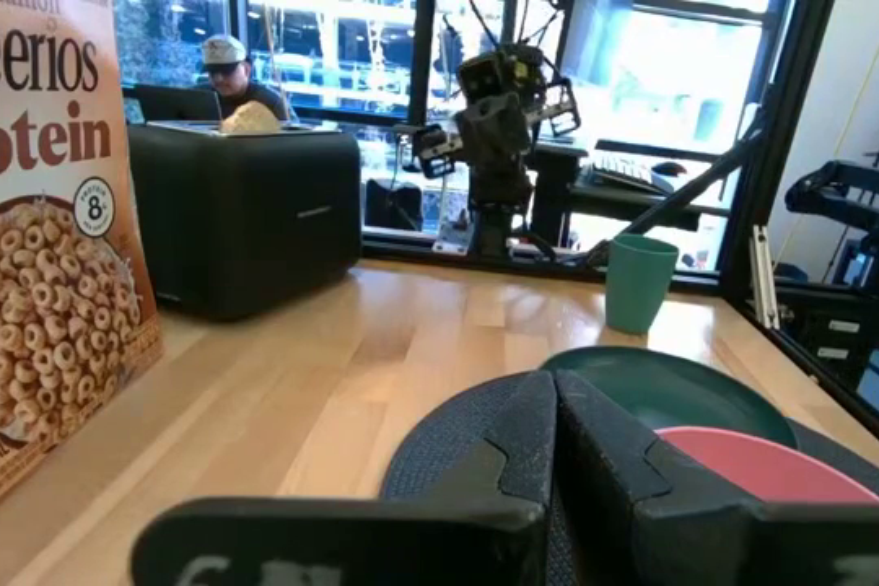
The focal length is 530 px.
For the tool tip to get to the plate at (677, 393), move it 0.14 meters to the right, 0.18 meters down and 0.30 meters forward.
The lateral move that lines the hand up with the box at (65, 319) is 0.28 meters to the left.
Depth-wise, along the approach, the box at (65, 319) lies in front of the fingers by 0.21 meters.
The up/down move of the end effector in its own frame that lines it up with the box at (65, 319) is 0.07 meters down.
